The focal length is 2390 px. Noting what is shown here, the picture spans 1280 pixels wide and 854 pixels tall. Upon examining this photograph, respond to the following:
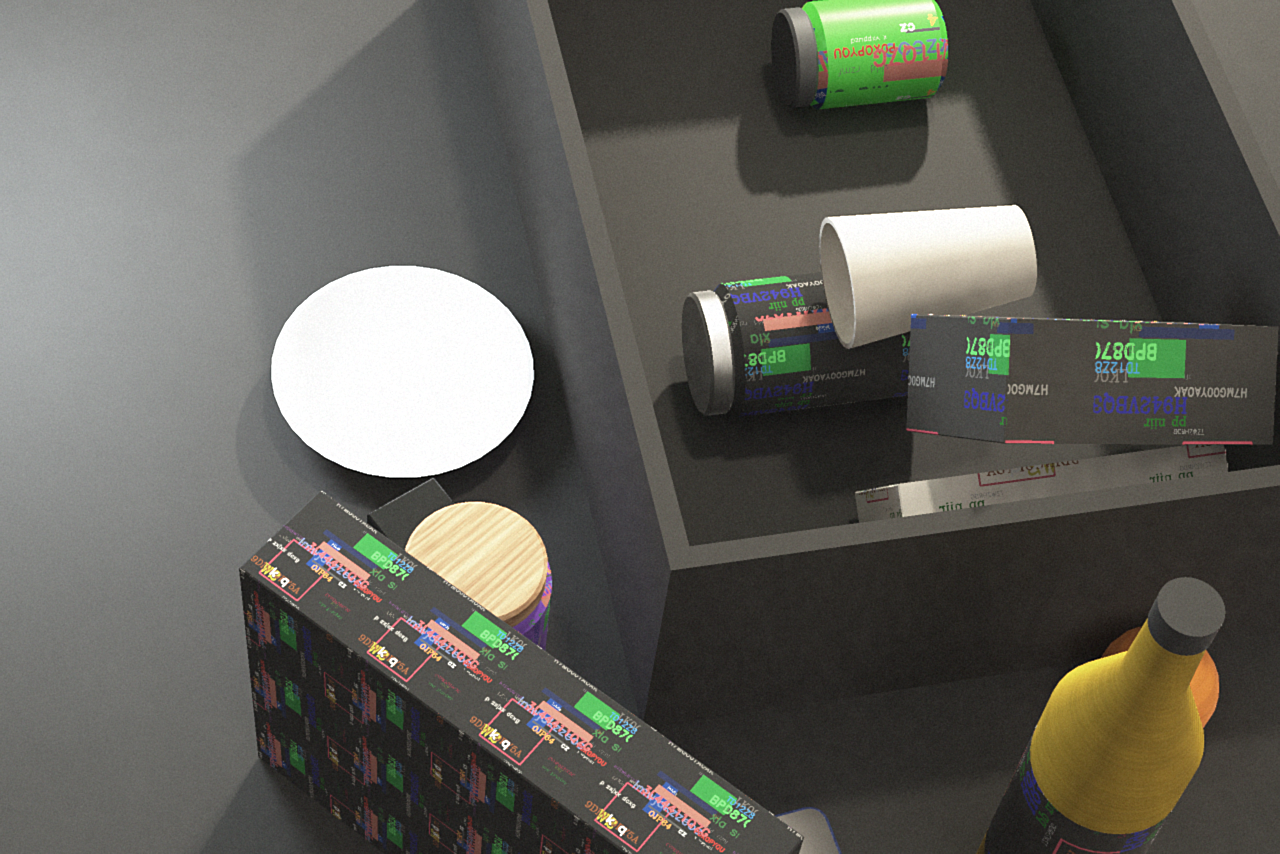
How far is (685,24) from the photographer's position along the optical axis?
163.0cm

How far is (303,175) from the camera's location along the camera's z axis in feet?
5.021

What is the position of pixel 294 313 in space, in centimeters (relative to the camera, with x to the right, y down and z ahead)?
(-20.8, -6.8, 143.7)

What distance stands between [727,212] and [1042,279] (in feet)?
0.676

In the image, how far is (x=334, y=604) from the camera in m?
1.126

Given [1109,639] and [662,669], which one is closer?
[662,669]

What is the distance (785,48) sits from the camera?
1.564 m

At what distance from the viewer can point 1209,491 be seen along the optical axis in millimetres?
1241

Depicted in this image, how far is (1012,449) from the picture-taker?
1.451 m

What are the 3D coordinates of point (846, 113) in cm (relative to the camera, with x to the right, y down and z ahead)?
(13.8, -20.9, 159.6)

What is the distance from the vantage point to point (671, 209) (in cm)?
153.6

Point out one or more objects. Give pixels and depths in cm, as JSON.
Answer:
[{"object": "bottle", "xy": [1114, 740], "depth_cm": 110.2}, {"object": "plate", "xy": [402, 371], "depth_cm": 144.5}]

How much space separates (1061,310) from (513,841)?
1.861 feet

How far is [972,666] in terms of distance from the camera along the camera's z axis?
1348 millimetres

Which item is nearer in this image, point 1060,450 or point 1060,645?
point 1060,645

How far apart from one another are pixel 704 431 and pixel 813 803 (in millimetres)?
249

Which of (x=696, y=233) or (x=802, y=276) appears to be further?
(x=696, y=233)

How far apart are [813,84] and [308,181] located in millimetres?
332
